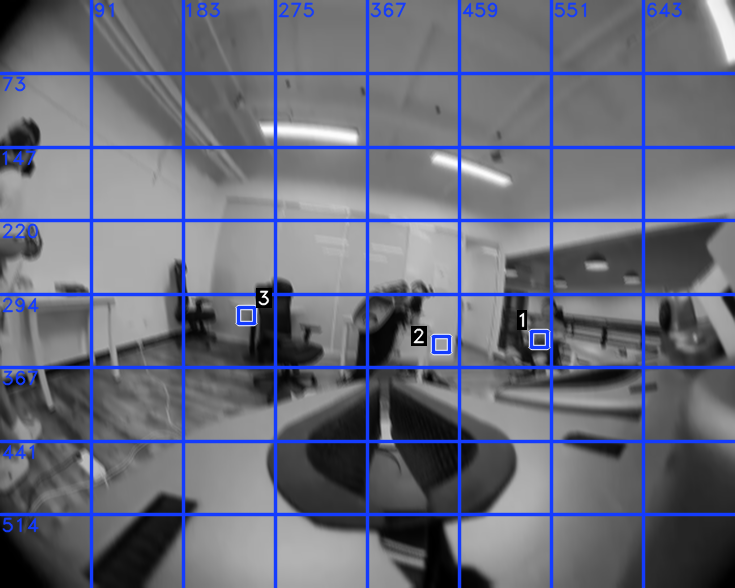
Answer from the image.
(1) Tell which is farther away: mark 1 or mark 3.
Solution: Mark 3
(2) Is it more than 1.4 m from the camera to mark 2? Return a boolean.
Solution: True
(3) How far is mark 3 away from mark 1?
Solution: 4.32 m
